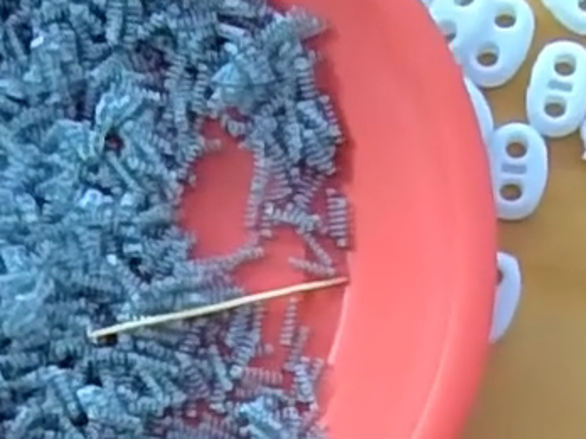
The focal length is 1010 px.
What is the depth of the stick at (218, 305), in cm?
23.8
